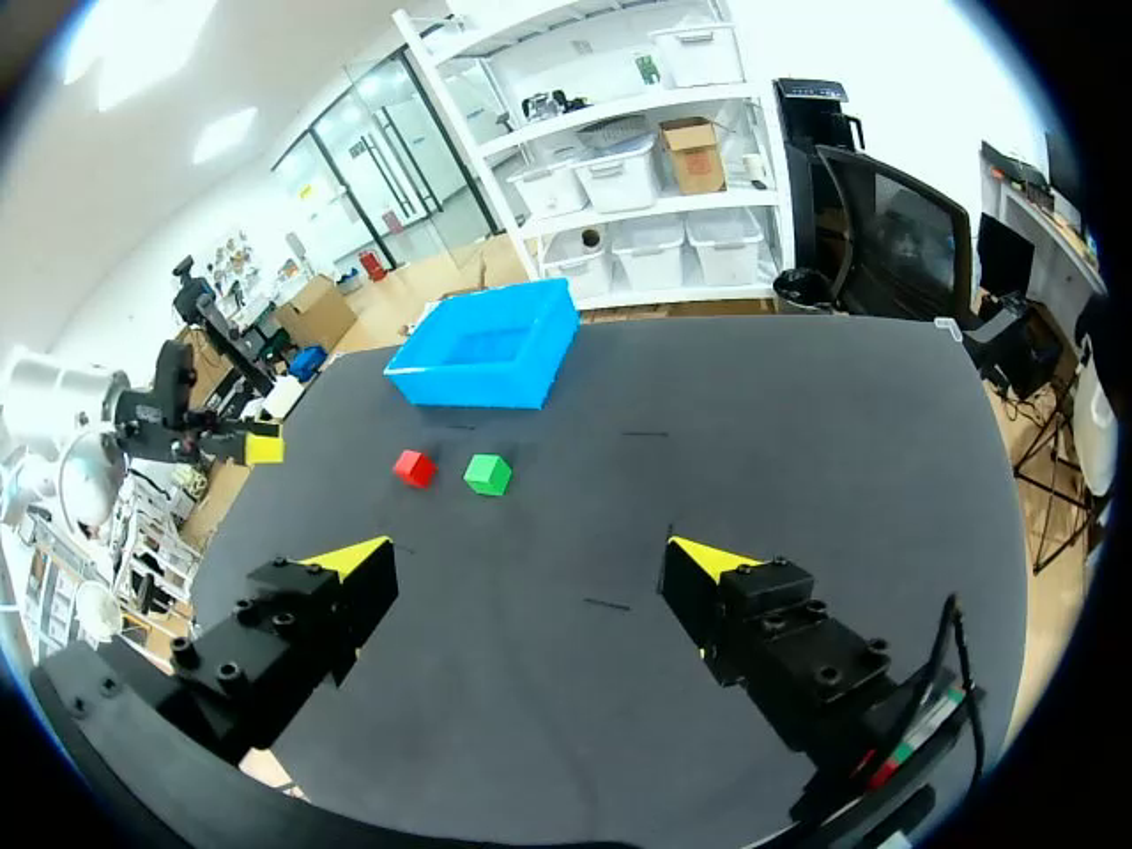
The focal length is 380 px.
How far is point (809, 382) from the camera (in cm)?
29.9
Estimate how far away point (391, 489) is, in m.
0.423
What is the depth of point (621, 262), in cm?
144.5
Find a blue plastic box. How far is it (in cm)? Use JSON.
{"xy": [489, 349], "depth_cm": 54.2}
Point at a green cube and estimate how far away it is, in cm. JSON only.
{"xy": [489, 473], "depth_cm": 34.5}
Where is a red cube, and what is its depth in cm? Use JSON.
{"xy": [414, 467], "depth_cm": 39.4}
